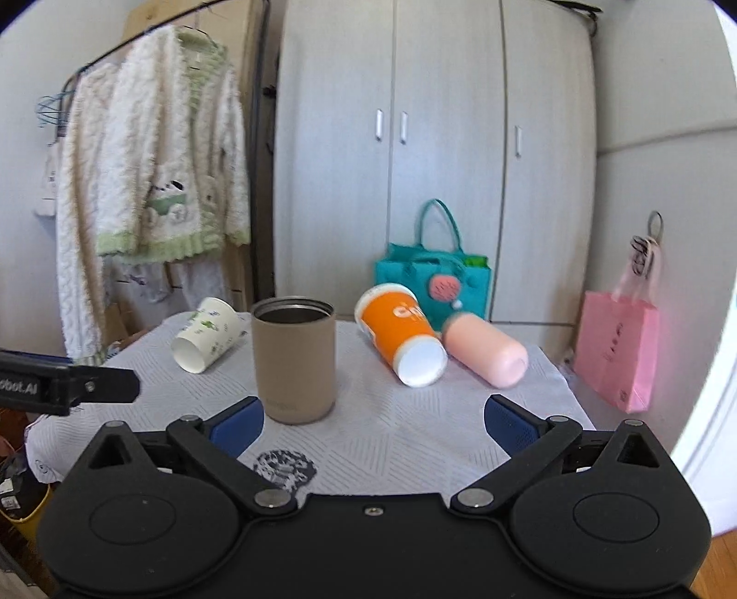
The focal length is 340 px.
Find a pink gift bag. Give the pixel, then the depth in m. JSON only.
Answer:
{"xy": [617, 349], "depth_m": 0.731}

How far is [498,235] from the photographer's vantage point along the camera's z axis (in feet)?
3.291

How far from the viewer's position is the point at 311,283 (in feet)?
3.503

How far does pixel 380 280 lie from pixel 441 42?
0.791 metres

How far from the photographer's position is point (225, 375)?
1.220 feet

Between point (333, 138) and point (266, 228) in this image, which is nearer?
point (333, 138)

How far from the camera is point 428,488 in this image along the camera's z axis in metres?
0.238

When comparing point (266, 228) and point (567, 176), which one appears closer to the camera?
point (567, 176)

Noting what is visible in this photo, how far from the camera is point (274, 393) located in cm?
28.7

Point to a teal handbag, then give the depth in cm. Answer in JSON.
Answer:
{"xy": [433, 280], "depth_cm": 82.9}

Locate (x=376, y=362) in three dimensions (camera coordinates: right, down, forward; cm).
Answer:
(0.7, 5.1, 42.7)

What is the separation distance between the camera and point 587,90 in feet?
2.646

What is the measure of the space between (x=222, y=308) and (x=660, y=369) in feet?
3.024

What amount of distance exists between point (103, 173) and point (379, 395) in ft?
2.468

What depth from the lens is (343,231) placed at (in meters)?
1.012

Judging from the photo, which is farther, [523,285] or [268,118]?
[268,118]

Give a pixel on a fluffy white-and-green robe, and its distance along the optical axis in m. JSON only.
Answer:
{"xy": [156, 184], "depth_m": 0.639}

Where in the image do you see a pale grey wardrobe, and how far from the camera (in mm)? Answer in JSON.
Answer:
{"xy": [438, 162], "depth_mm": 932}

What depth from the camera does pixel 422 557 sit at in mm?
42

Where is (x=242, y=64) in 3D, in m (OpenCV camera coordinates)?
(-0.449, -0.903, 0.892)

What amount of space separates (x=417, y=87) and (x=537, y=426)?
106.1cm
